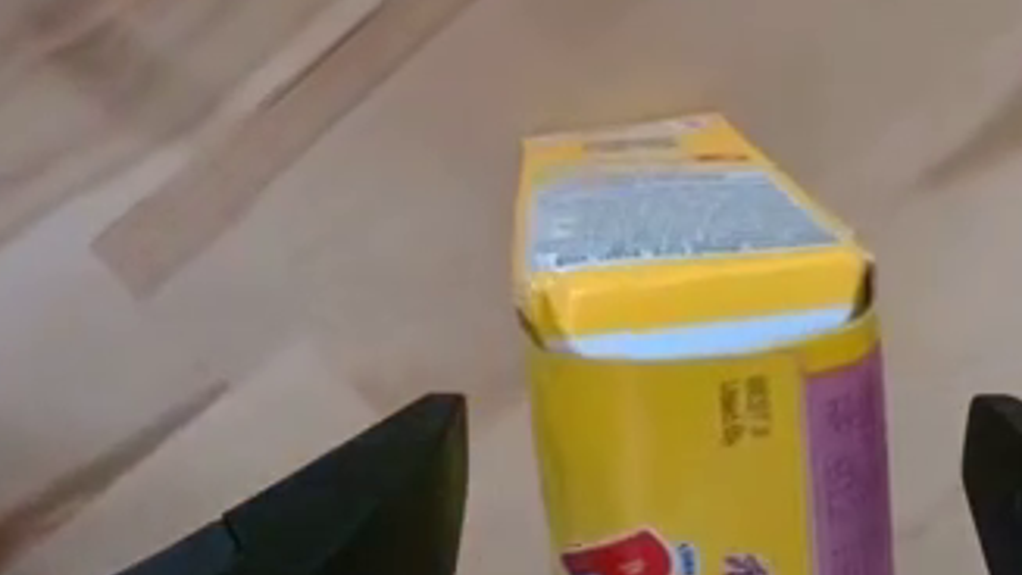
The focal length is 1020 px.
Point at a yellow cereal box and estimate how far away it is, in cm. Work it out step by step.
Pixel: (689, 276)
Edges: (545, 496), (887, 453)
Apparent size = √((887 - 545)² + (496 - 453)²) = 345 px
True size ≈ 3.8 cm
Distance = focal length · true size / apparent size = 1020 · 3.8 / 345 = 11.2 cm
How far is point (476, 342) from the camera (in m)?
0.235
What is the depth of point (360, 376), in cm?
23.5
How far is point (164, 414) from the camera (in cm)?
23.4
